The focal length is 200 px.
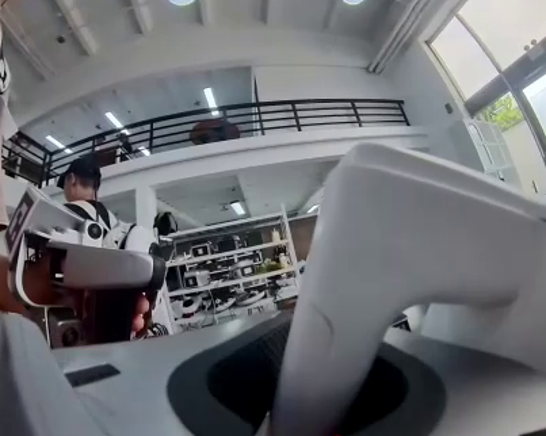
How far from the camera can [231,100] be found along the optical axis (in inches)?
188.43

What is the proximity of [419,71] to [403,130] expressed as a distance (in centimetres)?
126.4

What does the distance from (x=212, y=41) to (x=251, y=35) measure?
2.558ft

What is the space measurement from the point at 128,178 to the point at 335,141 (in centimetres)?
308.0

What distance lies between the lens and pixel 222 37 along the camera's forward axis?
3.23 m

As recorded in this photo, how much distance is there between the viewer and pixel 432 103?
8.256 feet

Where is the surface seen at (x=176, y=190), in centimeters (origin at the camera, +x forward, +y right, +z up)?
(362.2, -174.2, 47.9)

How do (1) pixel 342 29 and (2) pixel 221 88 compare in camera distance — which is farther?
(2) pixel 221 88

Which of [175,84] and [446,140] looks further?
[175,84]

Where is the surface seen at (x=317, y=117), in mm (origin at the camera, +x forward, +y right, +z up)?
(3132, 705, 1700)

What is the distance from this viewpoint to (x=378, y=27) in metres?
2.93

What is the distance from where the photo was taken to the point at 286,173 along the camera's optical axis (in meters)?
3.46

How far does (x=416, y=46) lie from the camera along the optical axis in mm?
2386

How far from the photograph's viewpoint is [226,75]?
400.3 centimetres

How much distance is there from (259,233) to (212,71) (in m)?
3.72

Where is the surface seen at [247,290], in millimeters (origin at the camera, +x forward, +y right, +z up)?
(2831, -375, -1007)

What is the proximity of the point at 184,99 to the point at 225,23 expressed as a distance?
2.04 meters

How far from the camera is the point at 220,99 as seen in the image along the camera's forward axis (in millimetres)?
4686

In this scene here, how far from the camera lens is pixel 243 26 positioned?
3.24 meters

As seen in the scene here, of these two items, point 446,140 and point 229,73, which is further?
point 229,73

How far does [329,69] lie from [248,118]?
6.345 ft
